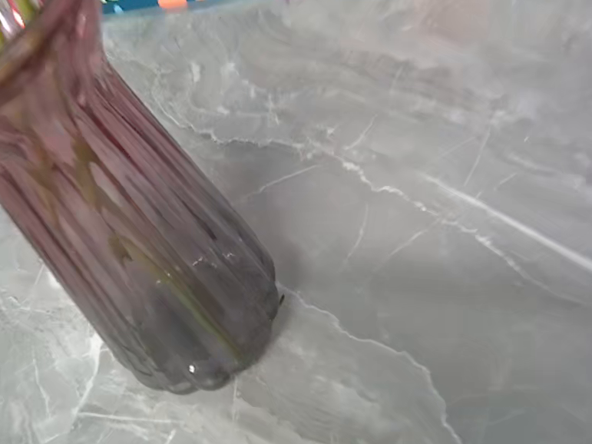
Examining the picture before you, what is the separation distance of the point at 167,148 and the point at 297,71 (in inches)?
8.79

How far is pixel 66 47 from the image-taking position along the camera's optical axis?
14.0 cm

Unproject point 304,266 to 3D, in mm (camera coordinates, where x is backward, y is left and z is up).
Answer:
(-320, -3, -25)

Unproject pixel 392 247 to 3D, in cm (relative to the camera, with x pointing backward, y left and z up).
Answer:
(-31.5, -5.1, -1.5)

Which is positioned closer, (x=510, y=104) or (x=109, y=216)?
(x=109, y=216)

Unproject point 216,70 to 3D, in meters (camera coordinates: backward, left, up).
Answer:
(-0.438, 0.069, 0.118)

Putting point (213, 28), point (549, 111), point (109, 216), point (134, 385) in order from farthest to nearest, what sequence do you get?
point (213, 28) → point (549, 111) → point (134, 385) → point (109, 216)

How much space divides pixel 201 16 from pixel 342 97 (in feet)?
0.591

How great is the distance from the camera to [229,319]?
0.842 ft

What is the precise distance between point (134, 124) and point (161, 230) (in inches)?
1.61

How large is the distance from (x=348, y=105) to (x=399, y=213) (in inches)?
3.62

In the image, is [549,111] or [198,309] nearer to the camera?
[198,309]

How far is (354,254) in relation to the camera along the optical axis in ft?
1.041

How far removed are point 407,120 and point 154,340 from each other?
0.707 ft

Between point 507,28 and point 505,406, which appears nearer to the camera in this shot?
point 505,406

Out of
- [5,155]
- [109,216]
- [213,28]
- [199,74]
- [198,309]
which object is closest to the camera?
[5,155]

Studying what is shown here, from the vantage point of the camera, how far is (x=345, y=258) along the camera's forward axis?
1.043ft

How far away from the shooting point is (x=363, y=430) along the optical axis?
0.867ft

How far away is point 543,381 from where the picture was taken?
0.264 metres

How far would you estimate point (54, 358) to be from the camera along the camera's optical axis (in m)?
0.317

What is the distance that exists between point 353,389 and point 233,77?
0.841 ft

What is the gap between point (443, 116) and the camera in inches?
14.12

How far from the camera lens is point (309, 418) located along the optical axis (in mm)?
271
